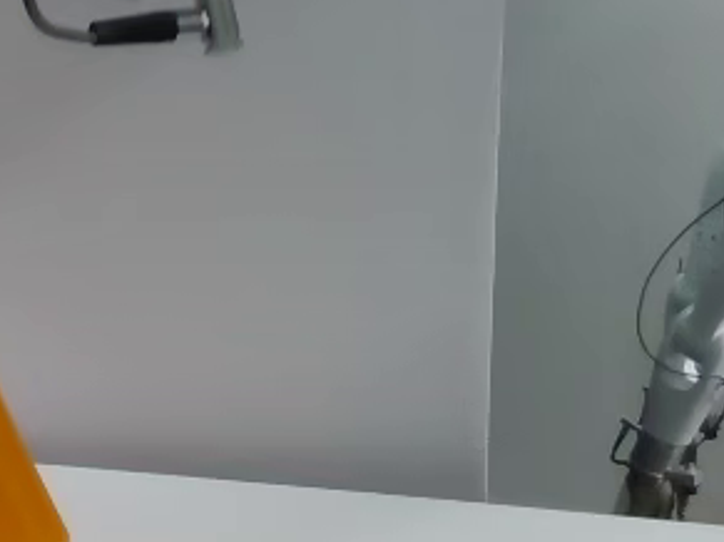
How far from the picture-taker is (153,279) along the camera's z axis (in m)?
0.818

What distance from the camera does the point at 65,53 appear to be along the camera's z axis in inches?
31.56

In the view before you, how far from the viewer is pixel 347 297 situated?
0.810m

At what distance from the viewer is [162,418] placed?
32.64 inches

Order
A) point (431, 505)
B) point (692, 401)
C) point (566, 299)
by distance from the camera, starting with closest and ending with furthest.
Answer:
point (431, 505)
point (692, 401)
point (566, 299)

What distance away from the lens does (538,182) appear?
8.958 feet

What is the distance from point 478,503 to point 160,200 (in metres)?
0.235

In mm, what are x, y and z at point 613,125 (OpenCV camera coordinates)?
(434, -254, 2708)

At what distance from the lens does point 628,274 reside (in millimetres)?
2737

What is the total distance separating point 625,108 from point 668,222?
21.3 cm

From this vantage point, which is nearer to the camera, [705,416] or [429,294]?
[429,294]

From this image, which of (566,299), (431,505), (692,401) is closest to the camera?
(431,505)

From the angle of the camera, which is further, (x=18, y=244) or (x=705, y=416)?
(x=705, y=416)

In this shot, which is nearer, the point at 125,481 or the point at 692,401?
the point at 125,481

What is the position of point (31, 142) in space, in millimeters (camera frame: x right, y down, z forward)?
(-180, -70, 811)

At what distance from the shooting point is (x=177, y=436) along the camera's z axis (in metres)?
0.830

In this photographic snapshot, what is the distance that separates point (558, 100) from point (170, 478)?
2012 mm

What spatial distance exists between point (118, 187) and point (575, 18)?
78.14 inches

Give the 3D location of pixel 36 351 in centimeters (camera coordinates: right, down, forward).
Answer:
(-18.1, 4.5, 83.1)

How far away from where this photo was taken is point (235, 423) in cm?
82.6

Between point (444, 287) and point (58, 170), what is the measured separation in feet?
0.712

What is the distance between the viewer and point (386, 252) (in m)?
0.804

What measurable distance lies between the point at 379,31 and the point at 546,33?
1959 millimetres
